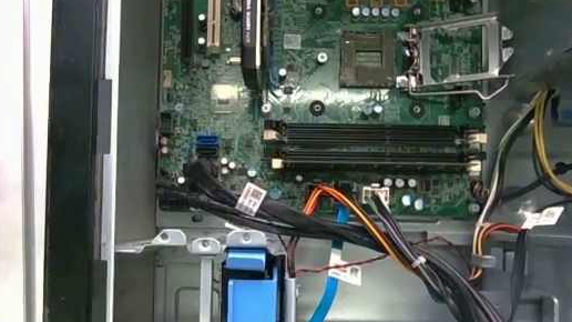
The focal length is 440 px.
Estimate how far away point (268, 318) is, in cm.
19.4
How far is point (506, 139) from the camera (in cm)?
32.5
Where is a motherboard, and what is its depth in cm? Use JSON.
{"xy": [294, 79], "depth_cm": 33.9}
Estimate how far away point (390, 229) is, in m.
0.284
